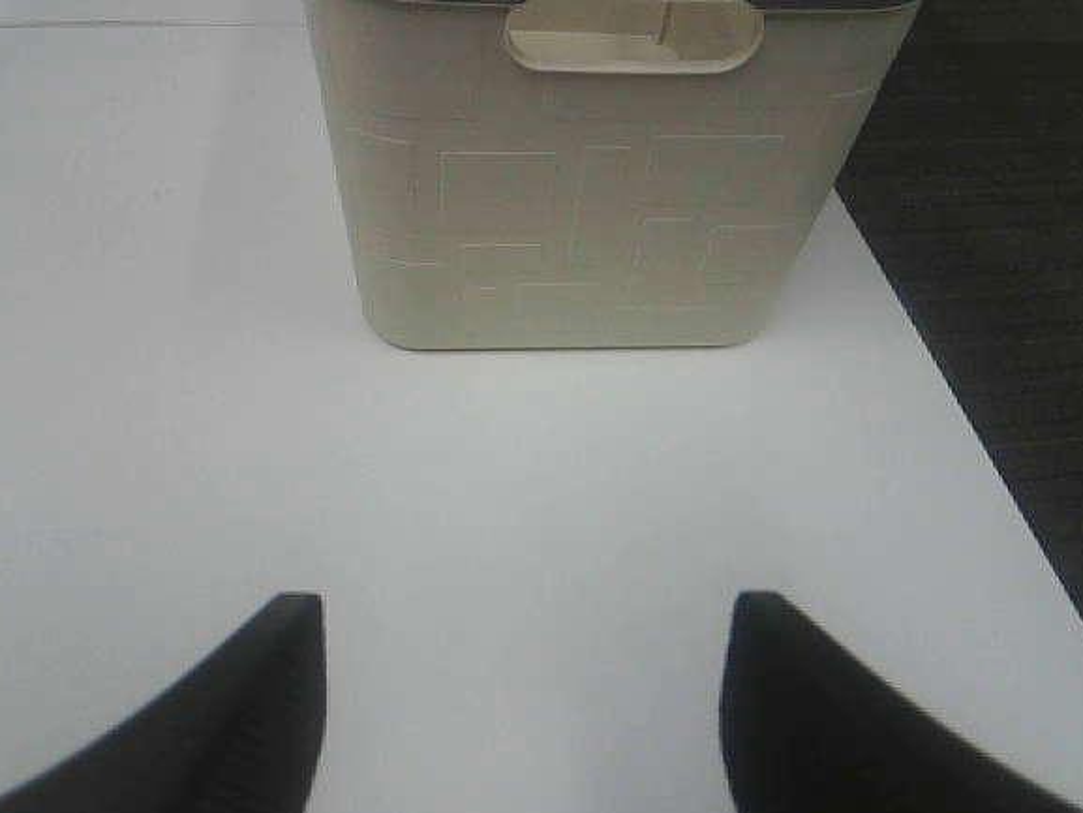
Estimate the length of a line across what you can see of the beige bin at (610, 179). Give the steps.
Physical span ≈ 18.9 cm
Opposite edges: (336, 175), (836, 175)
Apparent span = 836 - 336 = 500 px
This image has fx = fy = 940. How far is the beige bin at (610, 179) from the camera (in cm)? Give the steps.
Depth = focal length · physical span / apparent span = 940 · 18.9 / 500 = 35.5 cm
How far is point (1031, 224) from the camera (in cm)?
180.5
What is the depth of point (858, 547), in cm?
37.8
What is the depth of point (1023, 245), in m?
1.76
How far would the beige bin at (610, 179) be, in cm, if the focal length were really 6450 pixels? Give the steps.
Depth = focal length · physical span / apparent span = 6450 · 18.9 / 500 = 243.8 cm
